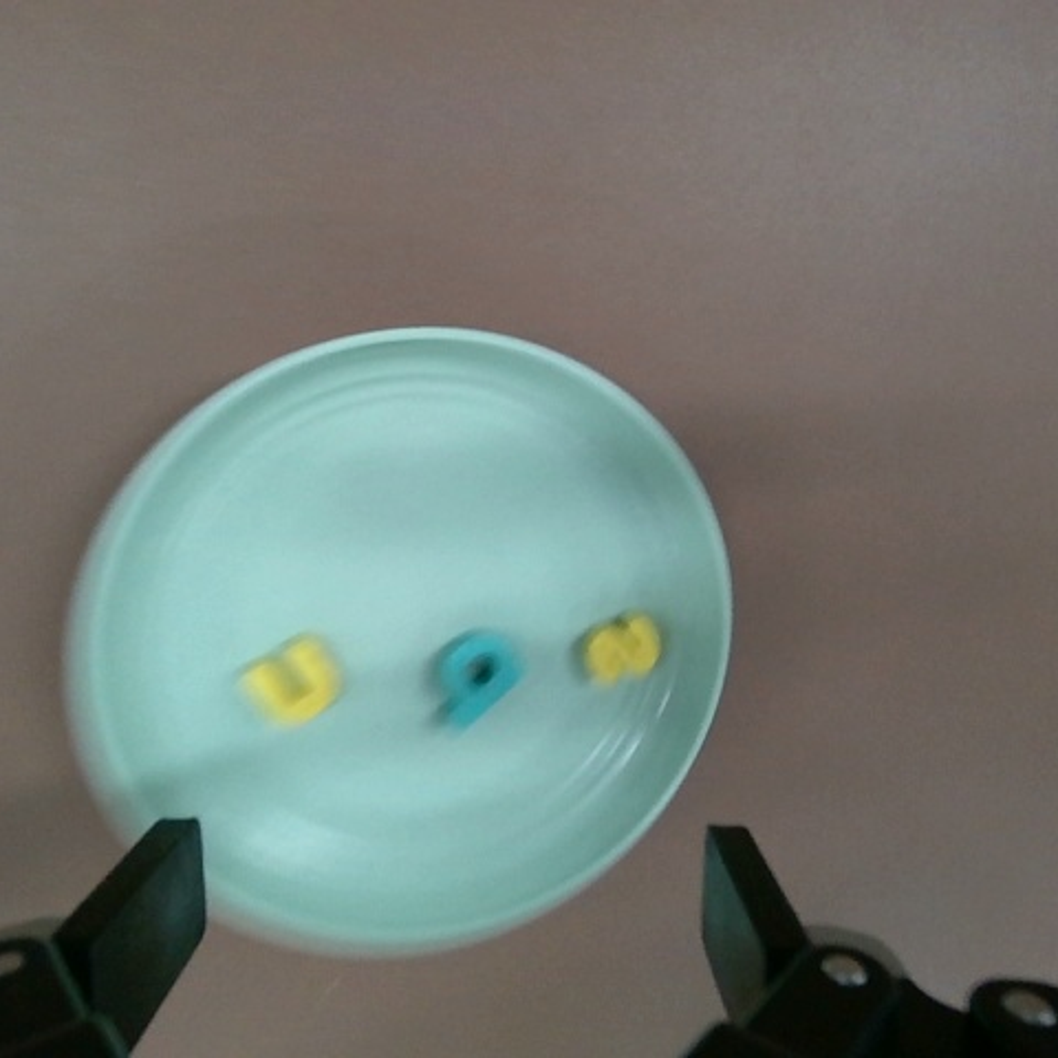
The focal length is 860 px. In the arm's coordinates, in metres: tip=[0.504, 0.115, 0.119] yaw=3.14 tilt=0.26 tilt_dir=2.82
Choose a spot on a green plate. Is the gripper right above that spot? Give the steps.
Green plate: pixel (391, 494)
Going straight down, the gripper lands at: (390, 646)
Offset right in the picture ~ 0.003 m
Offset up in the picture ~ 0.050 m
Picture right, in the arm's axes = (cos(yaw), sin(yaw)) = (cos(3.14), sin(3.14)) = (-1.000, 0.002)
Picture up, in the arm's axes = (-sin(yaw), cos(yaw)) = (-0.002, -1.000)
Move = offset right * picture right + offset up * picture up = 0.003 * (-1.000, 0.002) + 0.050 * (-0.002, -1.000) = (-0.003, -0.050) m
New position = tip + move = (0.504, 0.115) + (-0.003, -0.050) = (0.501, 0.065) m
Distance to move = sqrt((-0.003)**2 + (-0.050)**2) = 0.050 m
Lined up (within 0.02 m)? 0.050 >= 0.02, so no
